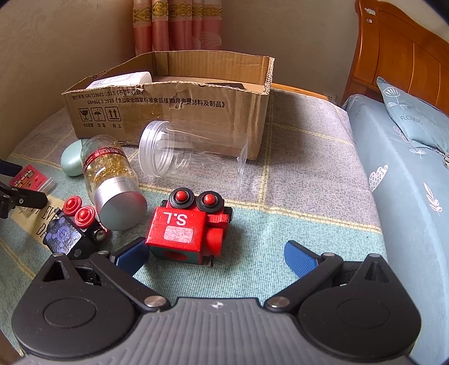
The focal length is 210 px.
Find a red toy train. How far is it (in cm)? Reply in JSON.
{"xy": [187, 230], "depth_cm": 13.0}
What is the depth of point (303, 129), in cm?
27.5
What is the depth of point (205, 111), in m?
0.18
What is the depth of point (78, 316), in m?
0.04
